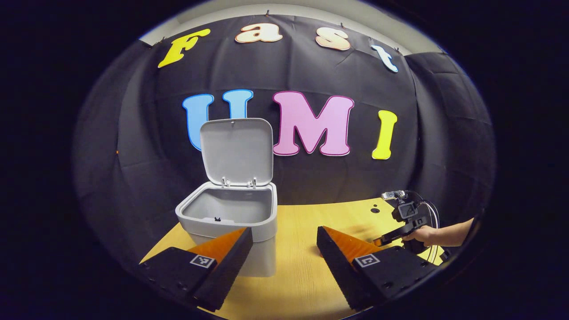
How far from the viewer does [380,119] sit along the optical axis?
56.7 cm

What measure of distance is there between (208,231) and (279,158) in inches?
18.62

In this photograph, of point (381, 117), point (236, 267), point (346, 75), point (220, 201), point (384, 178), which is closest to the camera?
point (236, 267)

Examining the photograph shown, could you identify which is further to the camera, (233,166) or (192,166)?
(192,166)

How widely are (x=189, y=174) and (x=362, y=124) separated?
3.019 feet

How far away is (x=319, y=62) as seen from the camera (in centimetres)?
46.9

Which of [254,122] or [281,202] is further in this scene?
[281,202]

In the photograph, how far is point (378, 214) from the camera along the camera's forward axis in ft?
1.998

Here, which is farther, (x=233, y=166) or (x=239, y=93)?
(x=239, y=93)

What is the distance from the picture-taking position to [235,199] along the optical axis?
16.96 inches

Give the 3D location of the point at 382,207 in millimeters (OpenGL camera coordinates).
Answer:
(589, -298, -669)

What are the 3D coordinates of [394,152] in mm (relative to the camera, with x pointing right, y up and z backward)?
(634, 78, -638)

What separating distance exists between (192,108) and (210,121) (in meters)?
0.326

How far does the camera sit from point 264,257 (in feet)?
0.819

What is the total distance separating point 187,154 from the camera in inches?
23.02

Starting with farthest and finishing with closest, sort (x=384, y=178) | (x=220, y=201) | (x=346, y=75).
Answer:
(x=384, y=178) > (x=346, y=75) > (x=220, y=201)

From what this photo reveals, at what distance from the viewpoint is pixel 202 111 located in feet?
1.660

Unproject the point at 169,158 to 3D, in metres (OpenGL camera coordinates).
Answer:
(-0.617, 0.038, -0.581)

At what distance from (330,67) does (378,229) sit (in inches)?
34.59

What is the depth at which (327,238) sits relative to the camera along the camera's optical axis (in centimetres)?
11.1

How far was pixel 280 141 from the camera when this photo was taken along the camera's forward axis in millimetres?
597

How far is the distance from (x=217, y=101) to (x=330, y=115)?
19.35 inches

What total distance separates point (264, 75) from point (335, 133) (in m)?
0.423
